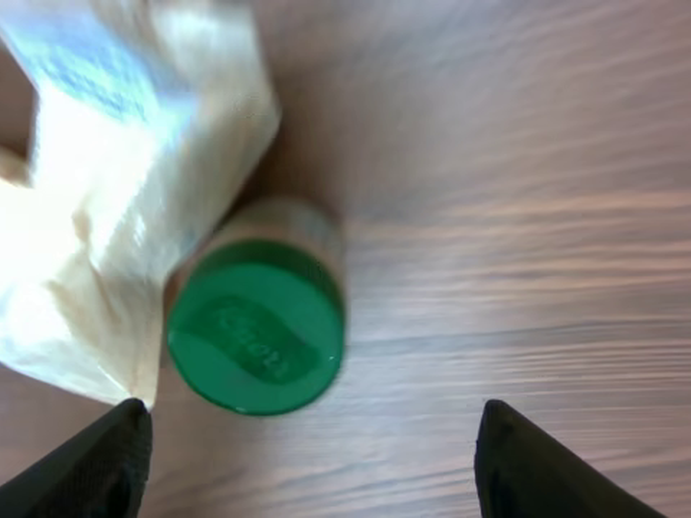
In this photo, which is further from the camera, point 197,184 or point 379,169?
point 379,169

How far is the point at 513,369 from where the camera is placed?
268mm

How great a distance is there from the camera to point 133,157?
16.6 cm

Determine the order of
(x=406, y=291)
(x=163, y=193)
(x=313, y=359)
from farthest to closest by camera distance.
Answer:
1. (x=406, y=291)
2. (x=163, y=193)
3. (x=313, y=359)

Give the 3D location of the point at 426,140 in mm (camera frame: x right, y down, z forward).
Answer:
(36, -54, 217)

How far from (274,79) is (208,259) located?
0.091 meters

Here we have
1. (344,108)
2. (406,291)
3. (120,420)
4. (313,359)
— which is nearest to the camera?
(120,420)

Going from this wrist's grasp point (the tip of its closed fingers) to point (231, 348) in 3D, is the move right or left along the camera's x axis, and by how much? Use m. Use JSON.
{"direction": "left", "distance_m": 0.031}

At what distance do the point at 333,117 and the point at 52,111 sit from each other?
11.3 centimetres

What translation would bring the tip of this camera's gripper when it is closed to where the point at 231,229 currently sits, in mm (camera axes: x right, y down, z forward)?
(-38, -46, 93)

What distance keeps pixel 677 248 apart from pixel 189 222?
0.233 meters

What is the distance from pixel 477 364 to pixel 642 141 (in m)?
0.135

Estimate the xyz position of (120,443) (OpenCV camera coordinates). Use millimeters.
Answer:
(-38, 31, 75)

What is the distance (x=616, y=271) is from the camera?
24.3cm

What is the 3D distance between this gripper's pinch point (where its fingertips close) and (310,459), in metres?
0.223

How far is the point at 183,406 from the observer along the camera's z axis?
0.280 meters

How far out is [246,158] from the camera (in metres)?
0.210

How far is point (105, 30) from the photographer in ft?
0.492

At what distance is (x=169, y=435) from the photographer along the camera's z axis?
0.290 metres

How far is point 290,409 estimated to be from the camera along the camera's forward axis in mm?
173

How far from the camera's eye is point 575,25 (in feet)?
0.650

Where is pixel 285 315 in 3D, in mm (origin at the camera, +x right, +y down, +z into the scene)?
(-20, 19, 157)

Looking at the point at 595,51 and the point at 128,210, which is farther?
the point at 595,51

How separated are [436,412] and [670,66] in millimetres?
203

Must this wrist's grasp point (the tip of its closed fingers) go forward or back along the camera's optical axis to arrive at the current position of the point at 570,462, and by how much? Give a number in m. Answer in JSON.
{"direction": "back", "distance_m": 0.024}

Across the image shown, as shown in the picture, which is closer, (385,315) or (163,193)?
(163,193)

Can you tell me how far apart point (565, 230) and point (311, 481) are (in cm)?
21.6
